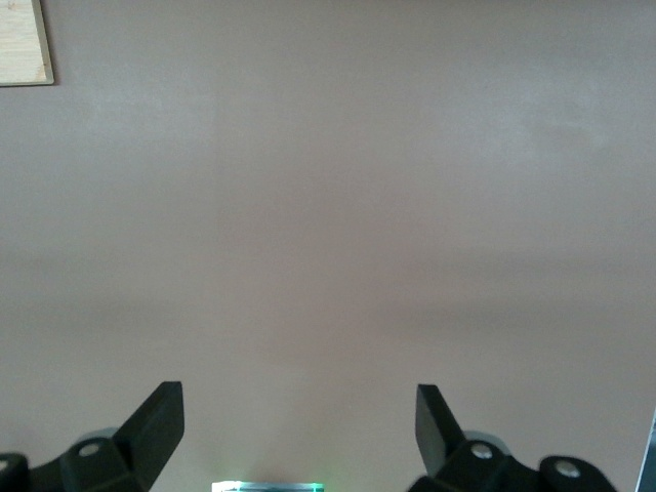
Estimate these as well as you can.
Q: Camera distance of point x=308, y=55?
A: 54.6 centimeters
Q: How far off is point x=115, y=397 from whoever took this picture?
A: 65.3 centimeters
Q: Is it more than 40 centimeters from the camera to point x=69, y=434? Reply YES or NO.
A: YES
